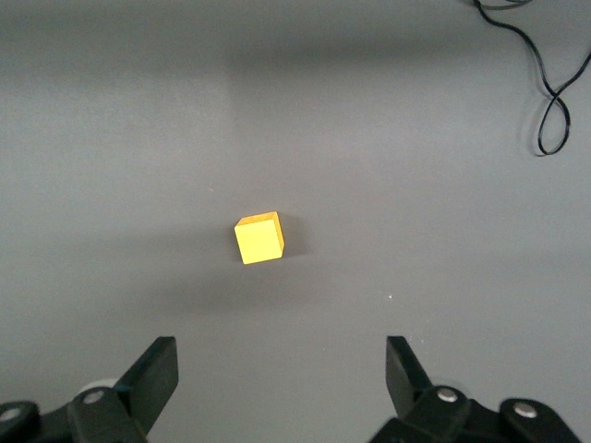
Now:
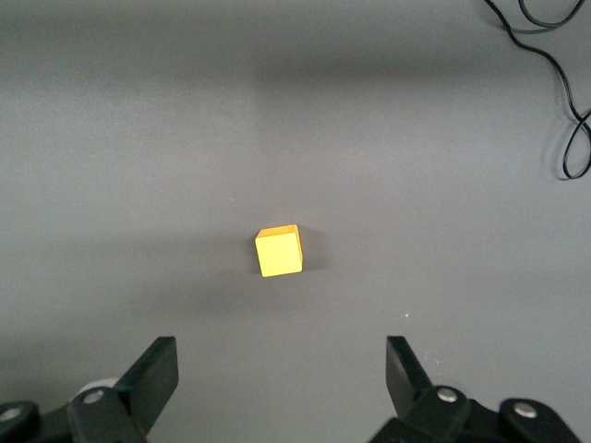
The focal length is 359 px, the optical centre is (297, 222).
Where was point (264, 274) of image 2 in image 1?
[245, 261]
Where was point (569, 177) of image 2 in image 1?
[545, 153]
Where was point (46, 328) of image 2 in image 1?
[38, 323]
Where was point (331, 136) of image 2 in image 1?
[306, 122]
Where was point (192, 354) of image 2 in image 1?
[182, 343]
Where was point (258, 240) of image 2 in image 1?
[237, 228]
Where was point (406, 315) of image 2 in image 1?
[390, 296]
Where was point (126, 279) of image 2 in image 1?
[113, 272]
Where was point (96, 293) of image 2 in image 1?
[84, 287]
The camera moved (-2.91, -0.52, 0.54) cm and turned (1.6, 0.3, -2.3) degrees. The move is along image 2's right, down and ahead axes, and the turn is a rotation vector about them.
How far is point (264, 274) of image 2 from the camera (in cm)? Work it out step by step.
In image 1: (245, 261)
Lens distortion: small
Without the rotation = (245, 261) rotated by (-1.6, -0.3, 2.3) degrees = (241, 269)
Shift in x = 241 - 264 = -23 px
Pixels from centre = 241 - 297 = -56 px
Depth = (focal length * move right - pixels from centre * move ahead) / shift = (359 * (-2.91) - (-56) * 0.54) / (-23) = (-1044.69 - (-30.24)) / (-23) = -1014.45 / (-23) = 44.1 cm
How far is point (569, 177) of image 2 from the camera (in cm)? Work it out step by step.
In image 1: (545, 153)
Lens distortion: small
Without the rotation = (545, 153) rotated by (-1.6, -0.3, 2.3) degrees = (543, 173)
Shift in x = 543 - 569 = -26 px
Pixels from centre = 543 - 297 = 246 px
Depth = (focal length * move right - pixels from centre * move ahead) / shift = (359 * (-2.91) - 246 * 0.54) / (-26) = (-1044.69 - 132.84) / (-26) = -1177.53 / (-26) = 45.3 cm
